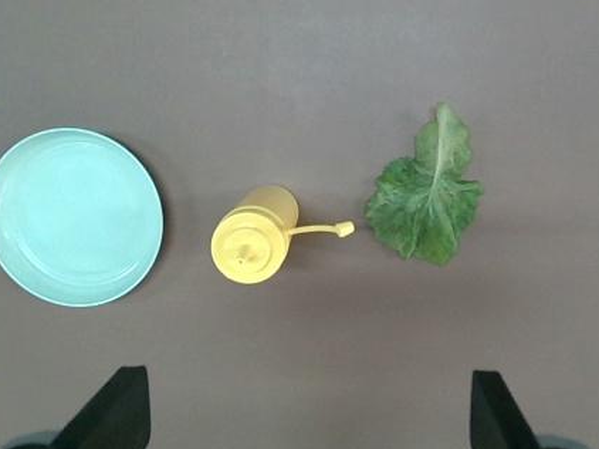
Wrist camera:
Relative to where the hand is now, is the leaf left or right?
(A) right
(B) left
A

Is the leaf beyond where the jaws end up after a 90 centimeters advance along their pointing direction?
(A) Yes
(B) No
B

